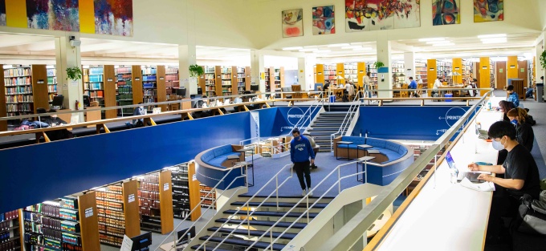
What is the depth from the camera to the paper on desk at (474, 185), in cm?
327.0
